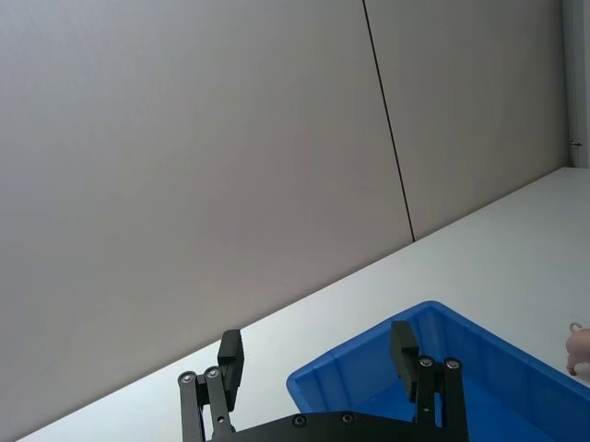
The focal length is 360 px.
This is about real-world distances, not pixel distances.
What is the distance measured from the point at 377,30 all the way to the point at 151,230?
0.47 metres

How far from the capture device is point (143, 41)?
46.2cm

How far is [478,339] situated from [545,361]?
0.317ft

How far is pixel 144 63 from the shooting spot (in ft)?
1.53

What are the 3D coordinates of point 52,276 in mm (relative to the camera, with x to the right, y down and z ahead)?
(-315, 79, 464)

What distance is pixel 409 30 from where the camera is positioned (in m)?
0.60

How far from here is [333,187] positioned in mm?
605

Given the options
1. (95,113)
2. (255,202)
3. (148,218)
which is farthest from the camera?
(255,202)

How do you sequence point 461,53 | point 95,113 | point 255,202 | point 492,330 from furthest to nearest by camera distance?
point 461,53 → point 255,202 → point 95,113 → point 492,330

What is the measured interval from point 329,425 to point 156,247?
44.5cm

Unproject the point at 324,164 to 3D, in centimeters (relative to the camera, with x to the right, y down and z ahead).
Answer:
(4.4, -8.3, 59.1)

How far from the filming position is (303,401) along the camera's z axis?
1.015 feet

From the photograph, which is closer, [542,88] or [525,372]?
[525,372]

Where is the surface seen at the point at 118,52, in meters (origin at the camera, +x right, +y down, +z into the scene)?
(-0.224, -0.206, 0.454)

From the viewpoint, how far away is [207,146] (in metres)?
0.52

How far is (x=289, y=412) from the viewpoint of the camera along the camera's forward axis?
0.40m

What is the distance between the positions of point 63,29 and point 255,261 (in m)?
0.39

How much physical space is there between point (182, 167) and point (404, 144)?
379 mm

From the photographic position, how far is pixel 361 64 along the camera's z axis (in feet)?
1.91

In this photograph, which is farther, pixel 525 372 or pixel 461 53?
pixel 461 53

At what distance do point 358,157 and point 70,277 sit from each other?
461mm

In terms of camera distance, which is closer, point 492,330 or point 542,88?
point 492,330

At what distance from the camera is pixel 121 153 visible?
47.4cm
